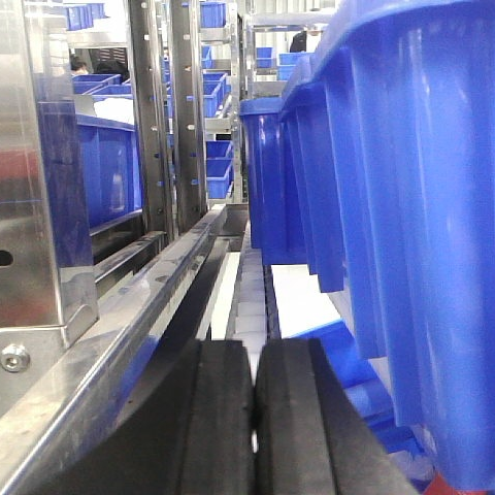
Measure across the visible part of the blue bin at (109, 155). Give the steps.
True span ≈ 15.8 cm
Edges: (105, 120), (116, 217)
Span in the image = √((116 − 105)² + (217 − 120)²) = 98 px
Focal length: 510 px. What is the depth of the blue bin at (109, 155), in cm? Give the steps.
Distance from the camera = focal length × true span ÷ span in the image = 510 × 15.8 ÷ 98 = 82.2 cm
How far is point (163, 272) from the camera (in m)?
0.433
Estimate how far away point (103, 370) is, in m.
0.238
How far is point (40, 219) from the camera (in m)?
0.238
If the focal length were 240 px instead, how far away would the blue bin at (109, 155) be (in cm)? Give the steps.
Distance from the camera = focal length × true span ÷ span in the image = 240 × 15.8 ÷ 98 = 38.7 cm
